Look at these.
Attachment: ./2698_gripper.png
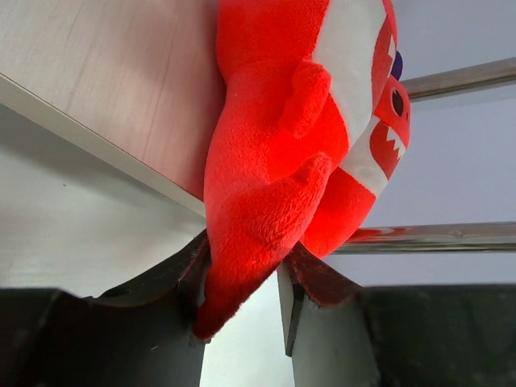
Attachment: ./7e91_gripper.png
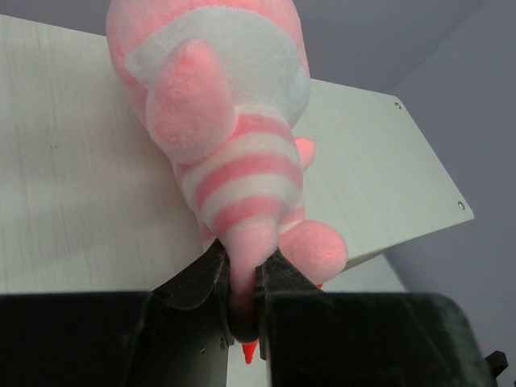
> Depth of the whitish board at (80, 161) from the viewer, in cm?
16.6 cm
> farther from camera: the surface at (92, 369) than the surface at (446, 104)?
no
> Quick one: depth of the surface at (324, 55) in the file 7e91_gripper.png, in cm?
46.9 cm
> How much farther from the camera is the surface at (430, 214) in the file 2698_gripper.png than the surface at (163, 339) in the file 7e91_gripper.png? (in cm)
54.1 cm
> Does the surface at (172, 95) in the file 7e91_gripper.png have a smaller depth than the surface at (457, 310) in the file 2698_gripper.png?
no
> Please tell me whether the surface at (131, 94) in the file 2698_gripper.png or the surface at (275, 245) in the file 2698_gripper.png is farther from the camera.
the surface at (131, 94) in the file 2698_gripper.png
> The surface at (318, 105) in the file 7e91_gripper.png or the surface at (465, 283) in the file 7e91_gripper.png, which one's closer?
the surface at (318, 105) in the file 7e91_gripper.png
